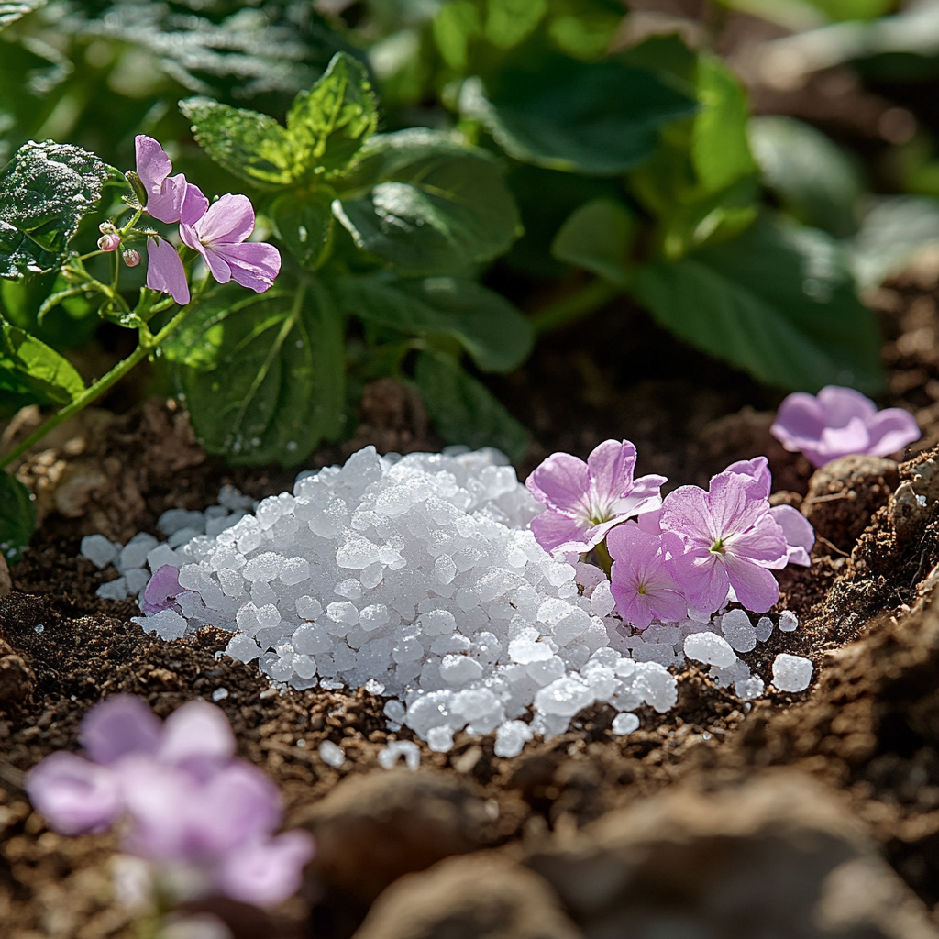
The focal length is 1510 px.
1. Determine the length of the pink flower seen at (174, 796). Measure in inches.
1.2
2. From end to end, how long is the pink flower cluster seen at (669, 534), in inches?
1.8
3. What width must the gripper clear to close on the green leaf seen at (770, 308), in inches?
1.4
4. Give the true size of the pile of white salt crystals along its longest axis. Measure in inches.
4.6
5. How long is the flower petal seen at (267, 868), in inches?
0.4
